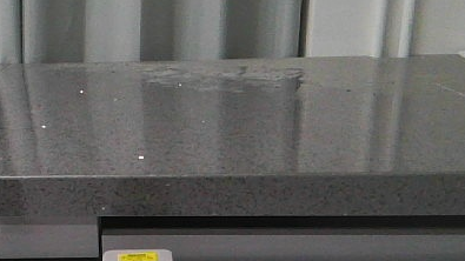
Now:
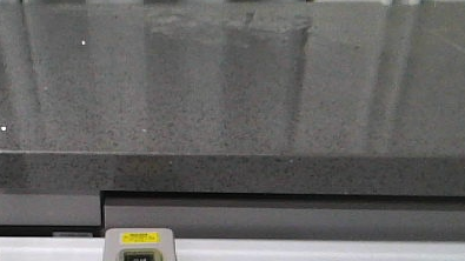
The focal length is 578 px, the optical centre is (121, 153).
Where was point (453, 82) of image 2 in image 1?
[446, 116]
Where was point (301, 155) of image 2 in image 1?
[298, 175]
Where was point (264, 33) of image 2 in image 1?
[257, 81]
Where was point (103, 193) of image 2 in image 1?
[100, 220]
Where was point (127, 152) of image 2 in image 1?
[124, 176]
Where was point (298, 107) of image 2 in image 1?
[293, 137]
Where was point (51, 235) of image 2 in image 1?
out of view
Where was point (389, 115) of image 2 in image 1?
[384, 142]
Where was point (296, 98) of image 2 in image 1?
[291, 130]
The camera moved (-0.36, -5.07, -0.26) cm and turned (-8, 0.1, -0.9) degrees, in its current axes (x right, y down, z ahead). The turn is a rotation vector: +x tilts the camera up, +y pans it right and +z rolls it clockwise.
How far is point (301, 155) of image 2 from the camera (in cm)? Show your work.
Match in image 1: (298, 175)
Lens distortion: small
Without the rotation = (298, 175) rotated by (8, -0.1, 0.9) degrees = (298, 97)
Disparity in y = 97 - 155 = -58 px
Pixels from centre = 97 - 153 = -56 px
Depth = (focal length × move down - pixels from centre × move ahead) / disparity = (578 × (-5.07) - (-56) × (-0.26)) / (-58) = (-2930.46 - 14.56) / (-58) = -2945.02 / (-58) = 50.8 cm
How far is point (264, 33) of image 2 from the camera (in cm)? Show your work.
Match in image 1: (257, 81)
Lens distortion: small
Without the rotation = (257, 81) rotated by (8, -0.1, 0.9) degrees = (261, -1)
Disparity in y = -1 - 33 = -34 px
Pixels from centre = -1 - 153 = -154 px
Depth = (focal length × move down - pixels from centre × move ahead) / disparity = (578 × (-5.07) - (-154) × (-0.26)) / (-34) = (-2930.46 - 40.04) / (-34) = -2970.5 / (-34) = 87.4 cm
